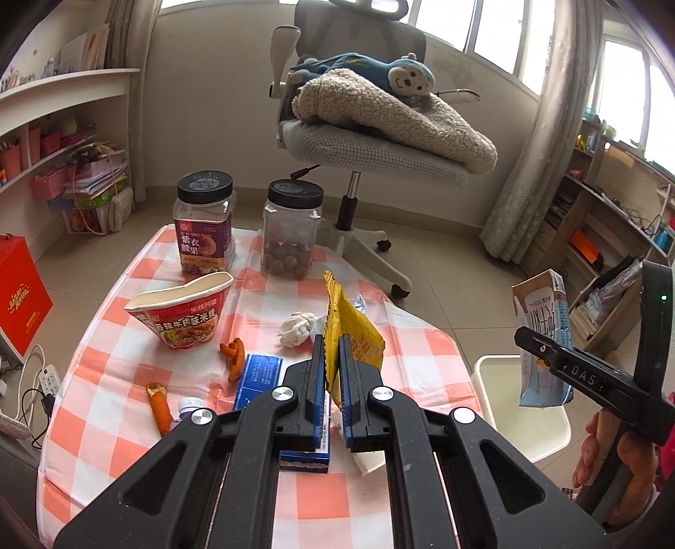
Operator: After mirroring the image left-to-right, is the crushed noodle cup on the right or left side?
Robot: right
Operator: From the camera's view, to catch the crumpled tissue before it topples sideways into the crushed noodle cup, put the support on its left or right side?
Robot: left
